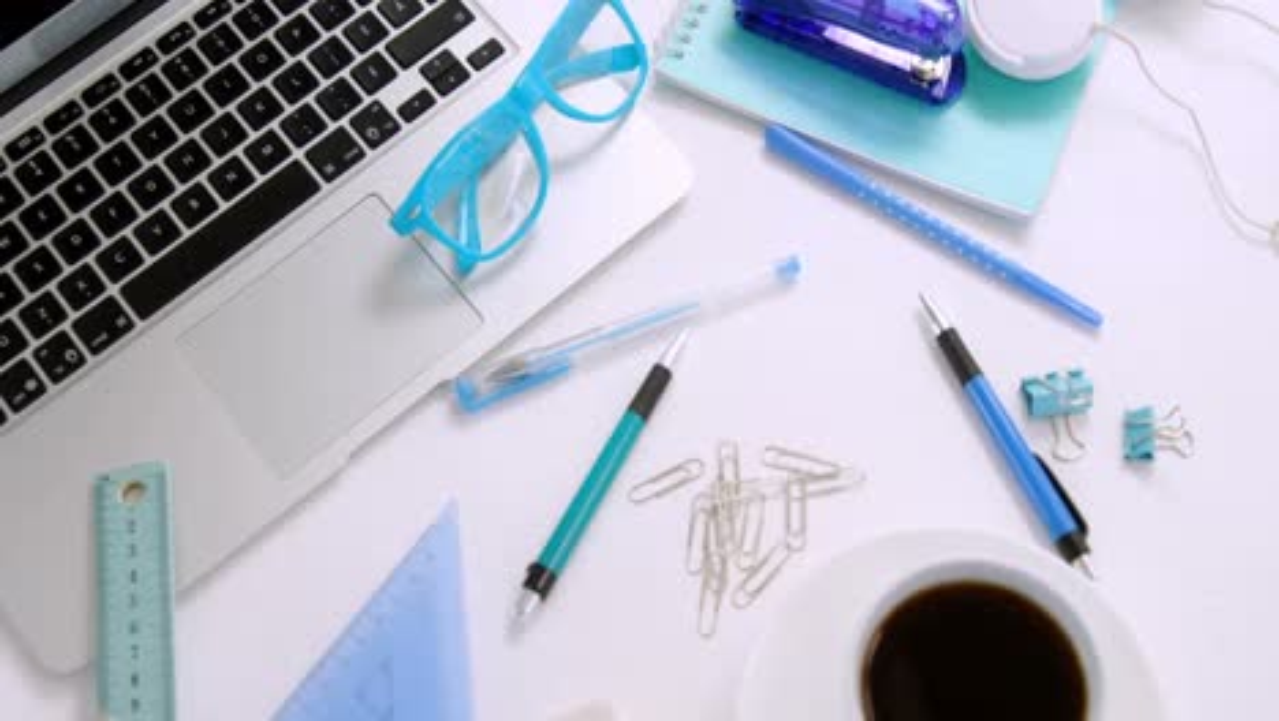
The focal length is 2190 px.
Operator: What's the depth of point column 441, row 411 in this frame?
Robot: approx. 90.2 cm
Operator: Point column 441, row 411 and the black and blue pen at column 1015, row 449: distance?
Robot: approx. 23.5 cm
Operator: please estimate depth for the clear plastic pen at column 608, row 337
Robot: approx. 91.2 cm
Operator: Let me know the depth of point column 266, row 23.
Robot: approx. 93.2 cm
Operator: What's the camera depth reading for the keyboard key at column 219, row 241?
Robot: approx. 90.6 cm
Operator: depth from camera for the blue pen at column 925, row 222
Robot: approx. 92.3 cm
Operator: If I'm looking through this camera, how far away is the black and blue pen at column 1015, row 449?
Robot: approx. 88.4 cm
Operator: Where along the depth axis is point column 597, row 599, counting from the camera?
Robot: approx. 87.7 cm
